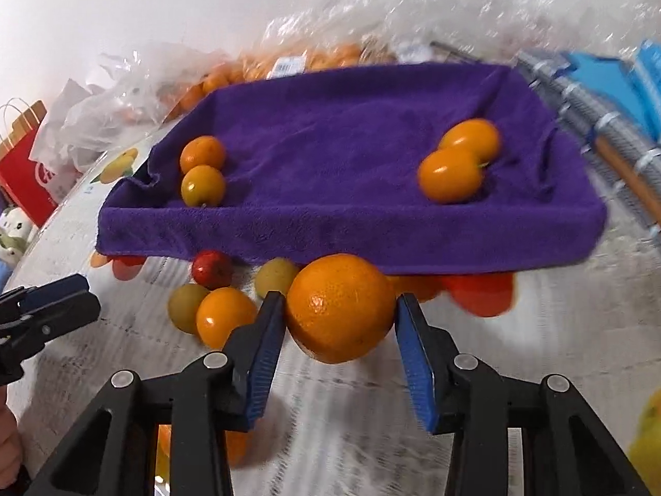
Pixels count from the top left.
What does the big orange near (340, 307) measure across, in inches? around 1.4 inches
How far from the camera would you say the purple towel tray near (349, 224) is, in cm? around 14.8 centimeters
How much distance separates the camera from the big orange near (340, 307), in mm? around 96 millimeters
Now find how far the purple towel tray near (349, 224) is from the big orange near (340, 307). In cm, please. around 5.8 centimeters
